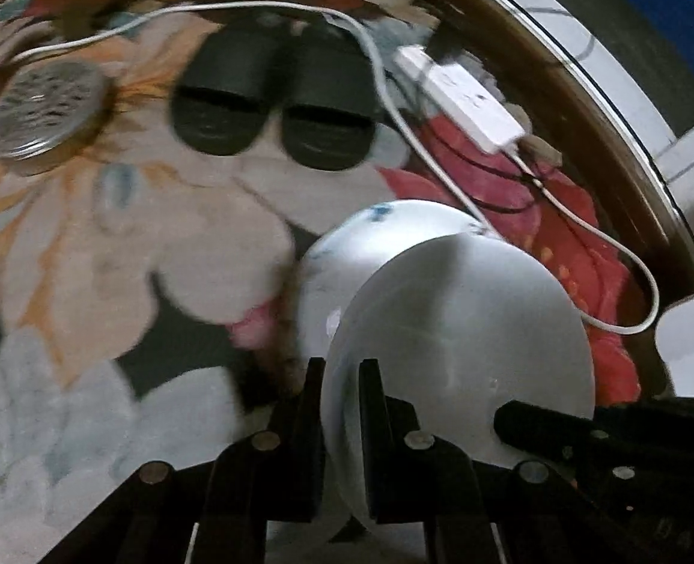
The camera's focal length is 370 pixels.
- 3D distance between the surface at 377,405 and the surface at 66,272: 26 centimeters
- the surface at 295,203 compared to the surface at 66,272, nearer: the surface at 66,272
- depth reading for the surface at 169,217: 27 centimeters
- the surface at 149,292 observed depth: 24 centimeters
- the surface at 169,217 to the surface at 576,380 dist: 29 centimeters
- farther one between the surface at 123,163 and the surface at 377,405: the surface at 123,163
